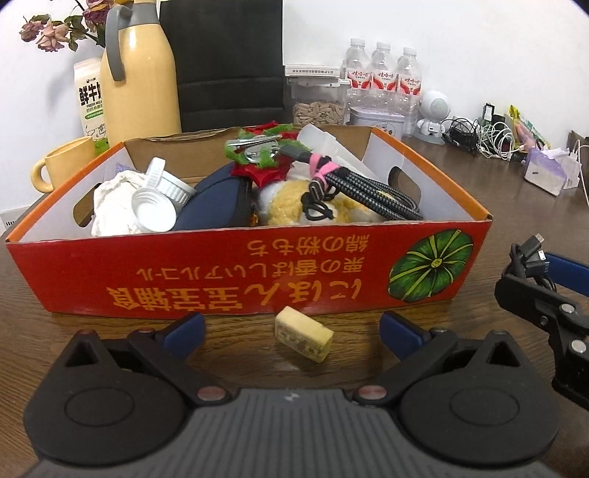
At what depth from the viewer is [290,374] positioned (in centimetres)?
14.0

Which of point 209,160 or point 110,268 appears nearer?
point 110,268

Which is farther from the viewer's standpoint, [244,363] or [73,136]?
[73,136]

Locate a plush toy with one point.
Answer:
(294, 209)

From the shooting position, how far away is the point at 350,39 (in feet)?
1.57

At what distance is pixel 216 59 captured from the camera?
430 millimetres

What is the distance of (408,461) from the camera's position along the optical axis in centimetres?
3.6

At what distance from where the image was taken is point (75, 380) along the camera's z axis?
0.05 m

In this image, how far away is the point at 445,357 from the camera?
0.08 meters

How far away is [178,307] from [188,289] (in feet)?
0.07

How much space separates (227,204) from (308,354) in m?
0.11

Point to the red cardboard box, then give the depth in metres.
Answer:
(228, 272), 0.139 metres

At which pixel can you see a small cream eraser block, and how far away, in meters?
(303, 338), 0.139 meters

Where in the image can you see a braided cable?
(371,192)

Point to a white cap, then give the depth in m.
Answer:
(155,209), 0.195 m

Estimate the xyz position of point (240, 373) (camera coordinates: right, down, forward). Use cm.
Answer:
(-2.9, 7.1, 13.9)

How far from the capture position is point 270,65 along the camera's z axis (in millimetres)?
436

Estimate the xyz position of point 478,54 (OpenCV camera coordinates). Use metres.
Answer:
(0.505, -0.521, 0.481)

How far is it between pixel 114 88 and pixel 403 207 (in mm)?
440

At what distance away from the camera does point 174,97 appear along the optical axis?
39.7 centimetres

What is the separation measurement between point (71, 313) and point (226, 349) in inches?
5.16

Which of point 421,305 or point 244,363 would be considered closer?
point 244,363
